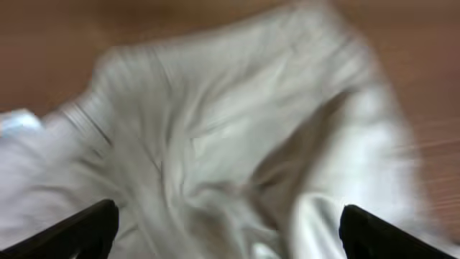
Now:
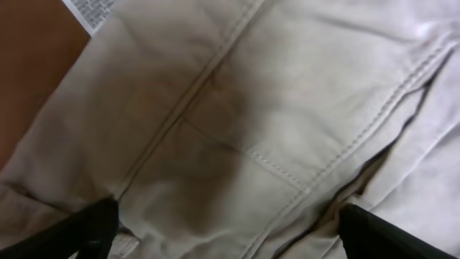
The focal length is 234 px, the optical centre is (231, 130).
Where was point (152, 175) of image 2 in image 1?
out of view
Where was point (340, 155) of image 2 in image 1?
out of view
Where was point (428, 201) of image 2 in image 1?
out of view
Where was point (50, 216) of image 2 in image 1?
out of view
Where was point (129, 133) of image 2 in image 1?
out of view
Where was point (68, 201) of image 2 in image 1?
out of view
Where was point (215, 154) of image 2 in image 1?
out of view
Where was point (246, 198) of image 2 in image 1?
out of view
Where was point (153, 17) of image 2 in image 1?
[148, 228]
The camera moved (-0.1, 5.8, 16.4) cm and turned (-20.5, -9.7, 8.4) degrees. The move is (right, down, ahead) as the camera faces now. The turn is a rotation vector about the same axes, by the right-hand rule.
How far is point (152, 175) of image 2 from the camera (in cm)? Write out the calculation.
In image 1: out of view, so can't triangulate
Depth by eye ≈ 9.6 cm
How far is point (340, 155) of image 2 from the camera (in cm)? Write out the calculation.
In image 1: out of view, so can't triangulate
Depth by eye ≈ 9.2 cm
